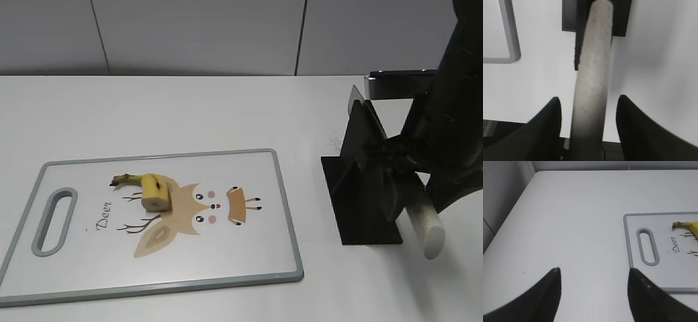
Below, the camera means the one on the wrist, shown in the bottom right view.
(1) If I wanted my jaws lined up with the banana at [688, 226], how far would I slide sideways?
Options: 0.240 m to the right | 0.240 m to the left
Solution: 0.240 m to the right
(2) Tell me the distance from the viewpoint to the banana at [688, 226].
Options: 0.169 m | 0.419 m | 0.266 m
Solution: 0.419 m
